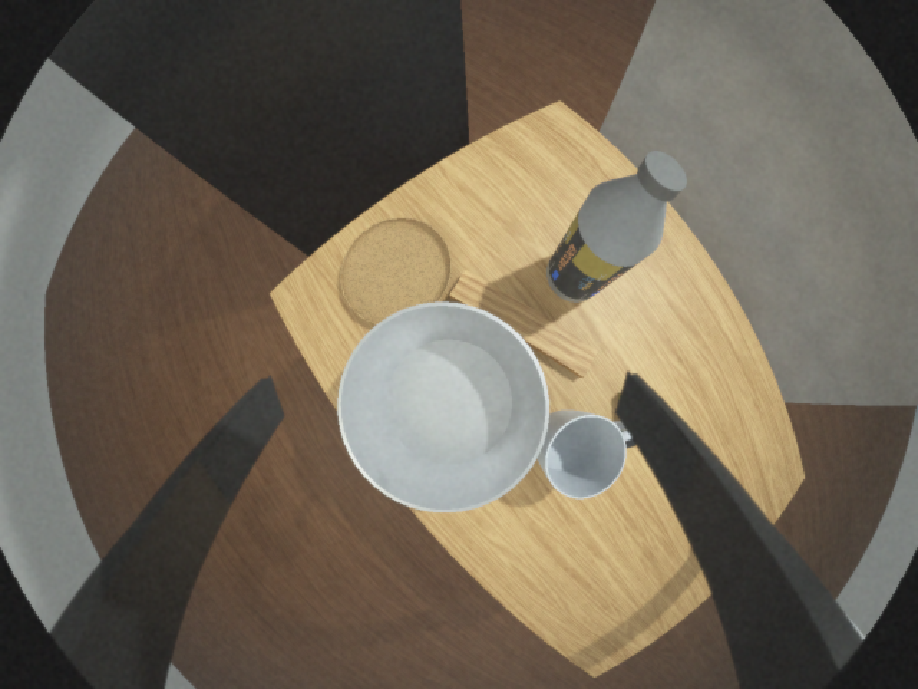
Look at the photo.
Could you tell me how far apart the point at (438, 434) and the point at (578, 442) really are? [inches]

roughly 6 inches

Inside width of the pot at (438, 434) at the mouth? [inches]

roughly 7 inches

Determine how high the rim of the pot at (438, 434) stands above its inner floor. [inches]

roughly 3 inches

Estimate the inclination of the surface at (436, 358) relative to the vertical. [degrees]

roughly 90 degrees

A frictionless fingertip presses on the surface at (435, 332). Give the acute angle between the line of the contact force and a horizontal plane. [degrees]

roughly 23 degrees

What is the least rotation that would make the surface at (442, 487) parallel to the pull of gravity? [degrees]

roughly 15 degrees

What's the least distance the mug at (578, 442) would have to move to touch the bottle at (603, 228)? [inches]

roughly 5 inches

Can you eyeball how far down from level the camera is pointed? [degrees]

roughly 83 degrees

